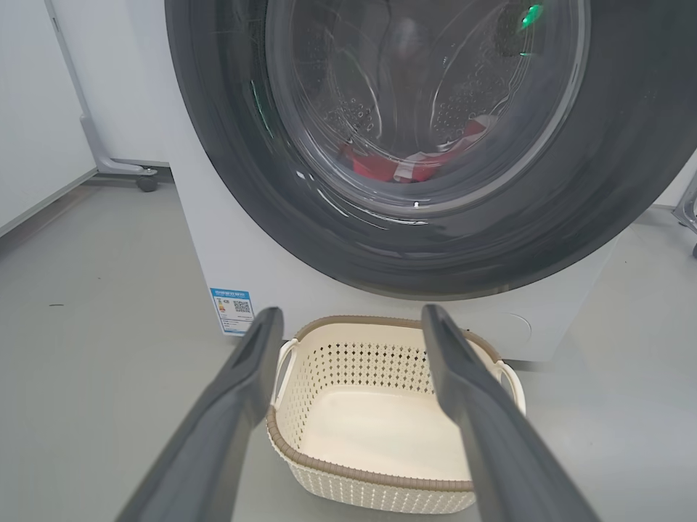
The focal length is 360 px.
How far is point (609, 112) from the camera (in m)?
0.291
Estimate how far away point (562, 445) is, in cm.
46.0
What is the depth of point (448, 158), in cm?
41.2
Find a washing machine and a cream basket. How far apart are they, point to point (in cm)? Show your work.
Washing machine: pixel (425, 147), depth ≈ 42.1 cm
Cream basket: pixel (364, 436), depth ≈ 46.5 cm
Difference across the image ≈ 37.3 cm
Depth difference = 46.5 - 42.1 = 4.4 cm
Total distance = √(difference across the image² + depth difference²) = √(37.3² + 4.4²) = 37.6 cm
